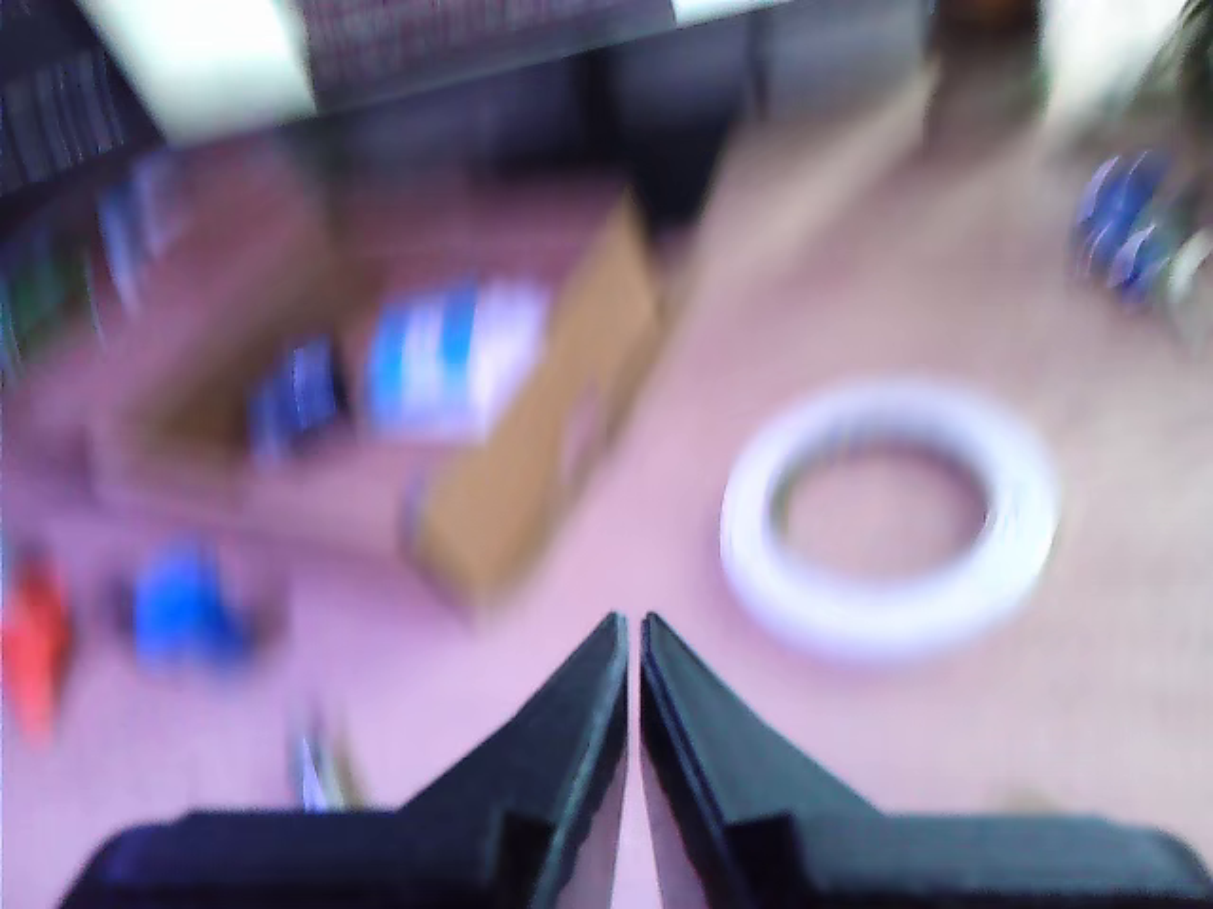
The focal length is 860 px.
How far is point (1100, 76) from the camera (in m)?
0.472
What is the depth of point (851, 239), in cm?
44.1
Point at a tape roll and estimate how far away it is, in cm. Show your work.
Position in the image: (827, 614)
Endpoints: (721, 521), (1056, 521)
Size in the image = 1056 − 721 = 335 px
Actual size ≈ 11.6 cm
Distance from the camera = focal length × actual size ÷ size in the image = 860 × 11.6 ÷ 335 = 29.8 cm
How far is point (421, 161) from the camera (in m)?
0.673
